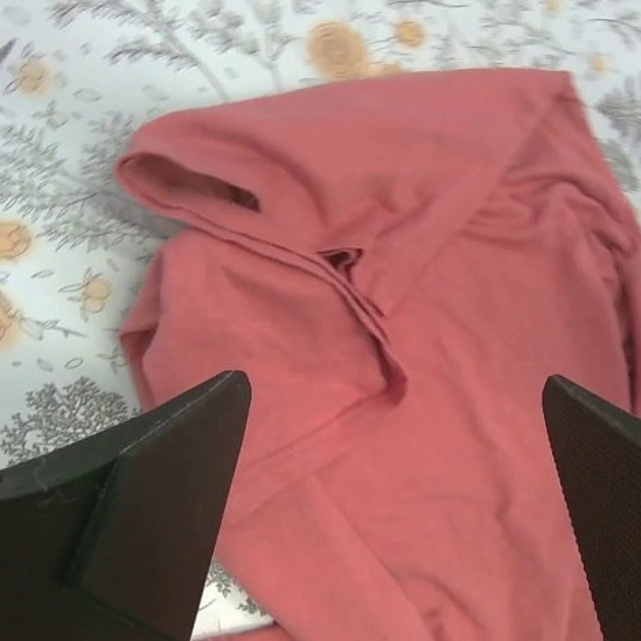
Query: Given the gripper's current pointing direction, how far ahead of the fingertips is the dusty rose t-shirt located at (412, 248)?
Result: 16.9 centimeters
